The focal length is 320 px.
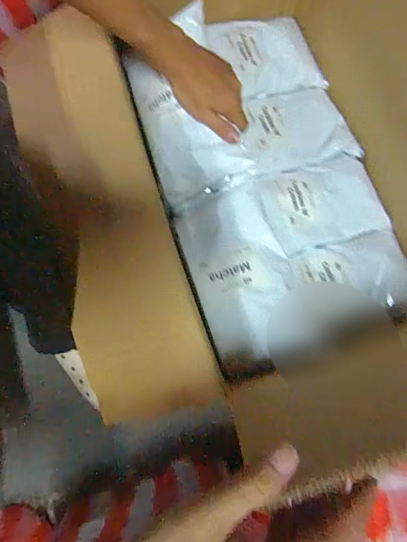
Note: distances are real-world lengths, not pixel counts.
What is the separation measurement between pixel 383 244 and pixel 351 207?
74 millimetres

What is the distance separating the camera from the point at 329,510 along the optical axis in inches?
6.91

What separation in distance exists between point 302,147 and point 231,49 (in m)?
0.203

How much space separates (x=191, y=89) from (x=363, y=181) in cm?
30.7

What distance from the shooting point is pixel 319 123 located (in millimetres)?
528

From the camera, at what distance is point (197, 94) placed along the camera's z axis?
42.3cm

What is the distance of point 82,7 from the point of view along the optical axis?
1.140 ft

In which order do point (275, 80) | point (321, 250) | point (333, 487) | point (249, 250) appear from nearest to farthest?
point (333, 487), point (249, 250), point (321, 250), point (275, 80)

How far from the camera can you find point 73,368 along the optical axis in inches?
20.02

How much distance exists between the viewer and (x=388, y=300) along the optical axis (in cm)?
45.6

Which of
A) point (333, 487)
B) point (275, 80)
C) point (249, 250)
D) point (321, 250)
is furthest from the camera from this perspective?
point (275, 80)

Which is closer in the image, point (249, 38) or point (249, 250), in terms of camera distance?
point (249, 250)

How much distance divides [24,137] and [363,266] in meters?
0.542

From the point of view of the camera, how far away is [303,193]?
49.2 cm

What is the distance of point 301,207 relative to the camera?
48.9 centimetres

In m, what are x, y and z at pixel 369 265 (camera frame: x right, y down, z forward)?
(0.244, -0.008, 0.467)

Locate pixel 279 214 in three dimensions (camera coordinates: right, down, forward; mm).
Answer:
(118, -87, 492)

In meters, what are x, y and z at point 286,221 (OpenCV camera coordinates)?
(0.128, -0.077, 0.489)

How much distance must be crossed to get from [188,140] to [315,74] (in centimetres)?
28.6

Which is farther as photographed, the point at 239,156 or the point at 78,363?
the point at 78,363

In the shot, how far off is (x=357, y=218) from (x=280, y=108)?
8.57 inches

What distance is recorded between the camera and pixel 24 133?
0.476 metres

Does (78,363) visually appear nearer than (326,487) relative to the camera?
No
